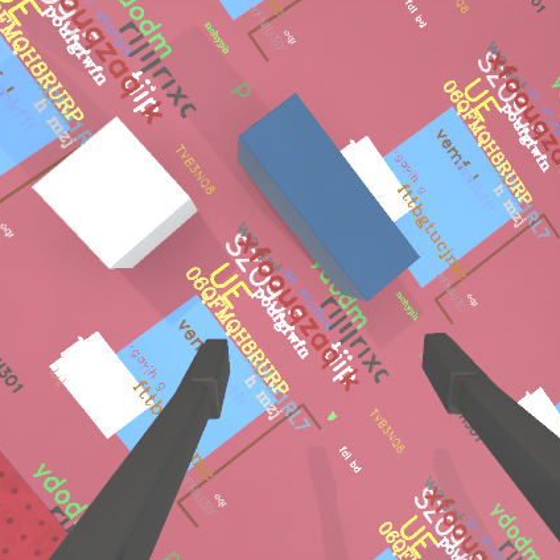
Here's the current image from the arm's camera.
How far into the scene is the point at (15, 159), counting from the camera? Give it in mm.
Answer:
217 millimeters from the camera.
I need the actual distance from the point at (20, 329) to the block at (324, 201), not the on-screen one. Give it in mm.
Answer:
The distance is about 170 millimeters.
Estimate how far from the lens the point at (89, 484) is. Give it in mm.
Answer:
It's 228 millimeters away.
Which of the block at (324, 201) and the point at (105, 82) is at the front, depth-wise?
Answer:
The block at (324, 201), by the look of it.
